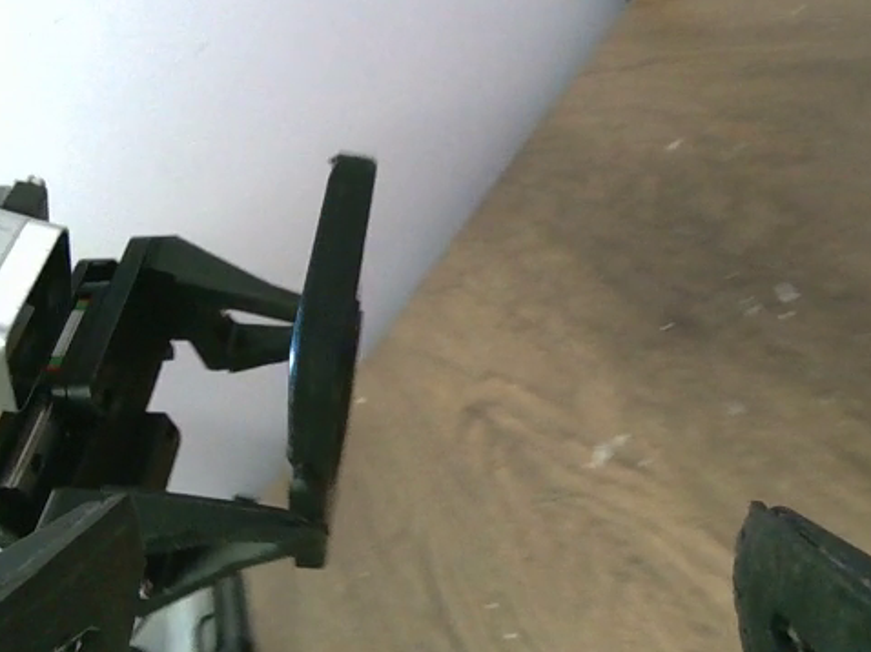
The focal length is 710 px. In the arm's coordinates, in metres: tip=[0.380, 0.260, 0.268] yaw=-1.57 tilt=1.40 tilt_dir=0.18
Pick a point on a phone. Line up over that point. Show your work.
Phone: at (328, 314)
Where the gripper would land: below the picture
Error right in the picture ≈ -0.041 m
Error up in the picture ≈ 0.082 m
Picture right, in the arm's axes = (cos(yaw), sin(yaw)) = (cos(-1.57), sin(-1.57)) = (0.001, -1.000)
Picture up, in the arm's axes = (-sin(yaw), cos(yaw)) = (1.000, 0.001)
Move = error right × picture right + error up × picture up = -0.041 × (0.001, -1.000) + 0.082 × (1.000, 0.001) = (0.082, 0.041) m
New position = tip + move = (0.380, 0.260) + (0.082, 0.041) = (0.462, 0.301) m
Distance to move = √(0.082² + 0.041²) = 0.092 m
Lined up before the move (within 0.02 m)? 0.092 ≥ 0.02, so no
